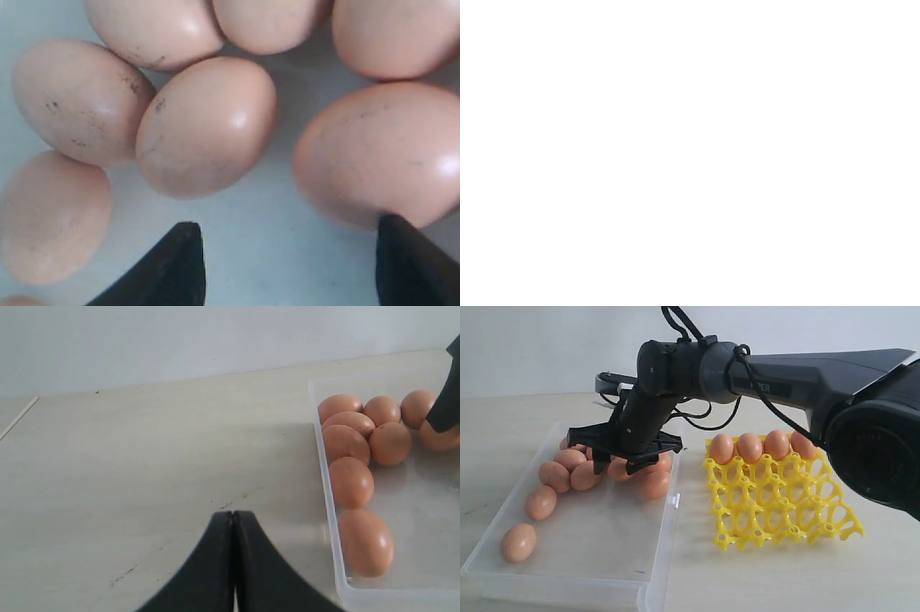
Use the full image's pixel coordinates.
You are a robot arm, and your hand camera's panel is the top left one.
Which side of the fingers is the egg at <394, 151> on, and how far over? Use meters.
right by 0.027
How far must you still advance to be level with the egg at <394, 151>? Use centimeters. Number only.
0.7
